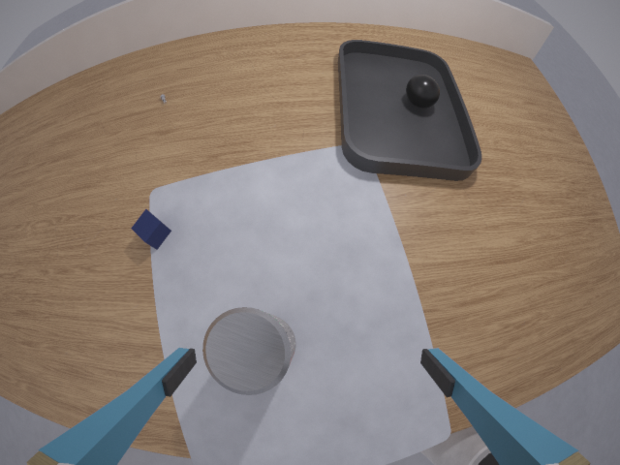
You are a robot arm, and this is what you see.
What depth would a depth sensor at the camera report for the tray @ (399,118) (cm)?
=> 40.6 cm
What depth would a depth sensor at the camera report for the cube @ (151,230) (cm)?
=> 30.6 cm
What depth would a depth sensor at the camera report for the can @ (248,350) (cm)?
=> 18.3 cm
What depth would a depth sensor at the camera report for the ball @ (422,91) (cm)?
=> 37.1 cm
